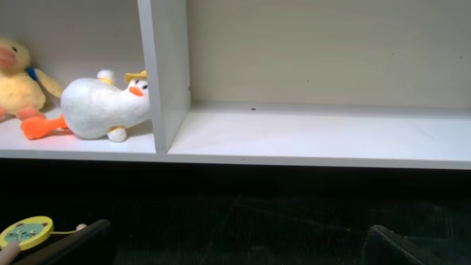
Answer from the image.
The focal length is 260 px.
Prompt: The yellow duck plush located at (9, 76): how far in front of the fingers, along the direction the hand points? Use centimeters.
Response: about 29.3 cm

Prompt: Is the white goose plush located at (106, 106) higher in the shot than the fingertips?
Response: yes

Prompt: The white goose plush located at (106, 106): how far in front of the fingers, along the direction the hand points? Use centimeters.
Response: about 22.7 cm

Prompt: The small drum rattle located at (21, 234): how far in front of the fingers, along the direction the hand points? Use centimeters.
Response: about 13.2 cm

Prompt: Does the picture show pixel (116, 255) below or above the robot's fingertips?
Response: below

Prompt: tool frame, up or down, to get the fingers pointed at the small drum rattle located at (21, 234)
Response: down

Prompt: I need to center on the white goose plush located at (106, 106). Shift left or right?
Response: left

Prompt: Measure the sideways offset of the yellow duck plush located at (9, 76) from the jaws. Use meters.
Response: left by 0.332 m

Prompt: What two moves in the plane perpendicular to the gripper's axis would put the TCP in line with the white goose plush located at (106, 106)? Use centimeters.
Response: left by 16.7 cm / down by 3.3 cm

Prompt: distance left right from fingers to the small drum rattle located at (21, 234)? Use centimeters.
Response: left by 24.7 cm

